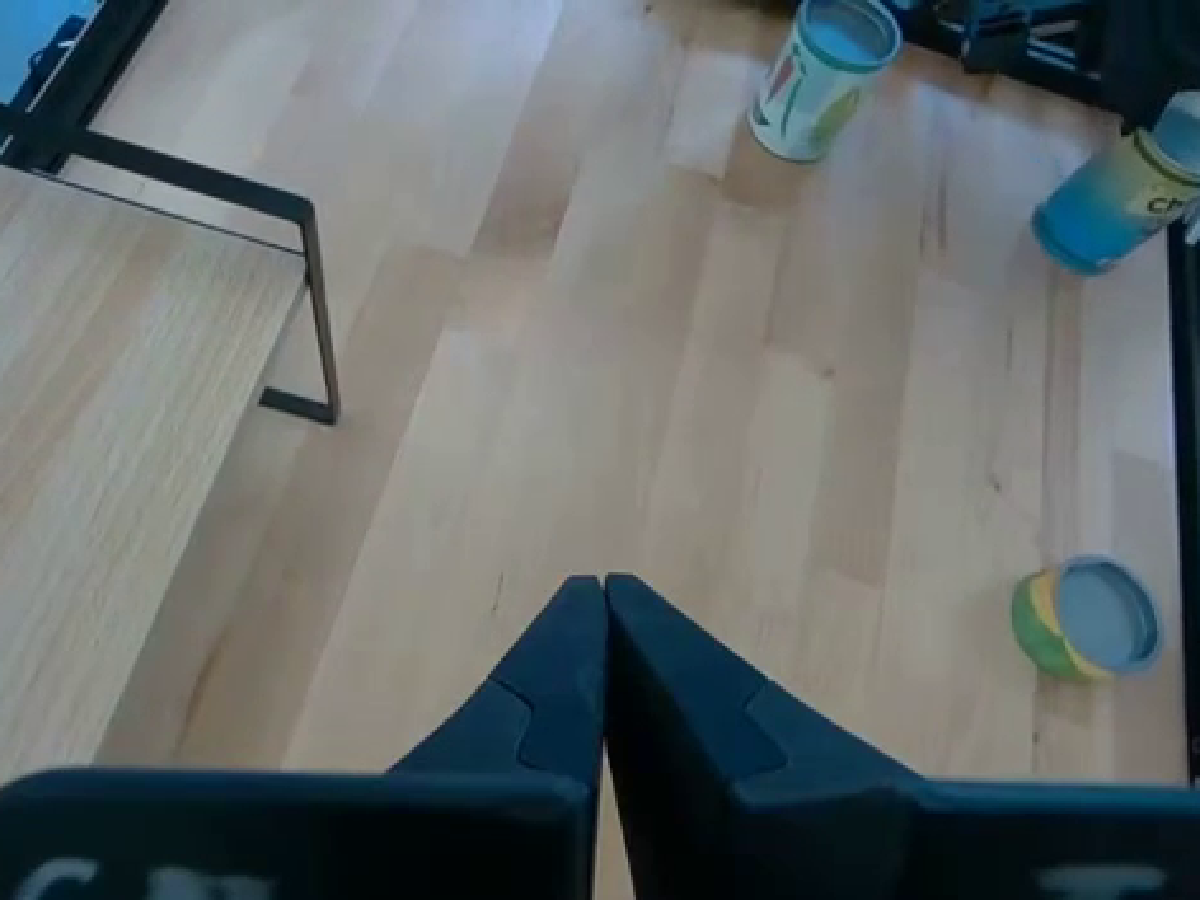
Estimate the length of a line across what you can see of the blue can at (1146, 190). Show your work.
Real span ≈ 6.3 cm
Edges: (1113, 144), (1170, 222)
Span in pixels = √((1170 − 1113)² + (222 − 144)²) = 97 px
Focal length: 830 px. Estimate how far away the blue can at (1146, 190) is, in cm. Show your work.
Distance from the camera = focal length × real span / span in pixels = 830 × 6.3 / 97 = 53.9 cm
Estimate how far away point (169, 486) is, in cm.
27.6
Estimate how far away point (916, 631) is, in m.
0.457
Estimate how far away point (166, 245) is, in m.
0.307
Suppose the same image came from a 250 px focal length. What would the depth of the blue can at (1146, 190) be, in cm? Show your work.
Distance from the camera = focal length × real span / span in pixels = 250 × 6.3 / 97 = 16.2 cm
